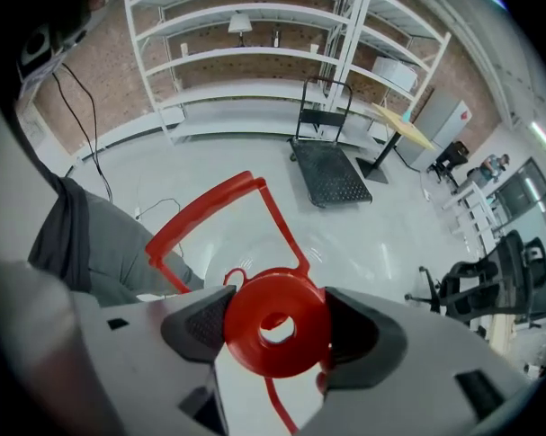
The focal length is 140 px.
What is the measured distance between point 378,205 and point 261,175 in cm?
133.1

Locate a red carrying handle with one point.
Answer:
(201, 208)

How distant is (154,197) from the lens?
1.161 metres

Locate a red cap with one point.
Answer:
(273, 330)

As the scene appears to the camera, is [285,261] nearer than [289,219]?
Yes

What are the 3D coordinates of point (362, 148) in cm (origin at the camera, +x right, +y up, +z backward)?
(144.2, 114.4, -182.0)

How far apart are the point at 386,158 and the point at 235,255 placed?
8.925 ft

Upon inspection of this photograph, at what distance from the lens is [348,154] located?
1.678 metres

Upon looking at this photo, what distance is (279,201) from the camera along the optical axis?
120.3 centimetres

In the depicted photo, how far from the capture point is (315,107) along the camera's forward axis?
1571mm

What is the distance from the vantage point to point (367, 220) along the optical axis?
3.834 ft

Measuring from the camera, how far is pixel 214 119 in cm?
157.7

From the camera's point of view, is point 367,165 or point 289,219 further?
point 367,165

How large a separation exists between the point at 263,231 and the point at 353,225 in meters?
0.824

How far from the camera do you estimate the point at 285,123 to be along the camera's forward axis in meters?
1.571

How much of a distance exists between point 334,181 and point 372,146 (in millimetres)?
1243

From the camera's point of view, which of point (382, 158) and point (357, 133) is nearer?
point (382, 158)

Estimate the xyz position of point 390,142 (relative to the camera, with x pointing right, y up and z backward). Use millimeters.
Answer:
(1354, 891, -1134)

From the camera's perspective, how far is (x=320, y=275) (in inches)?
36.22
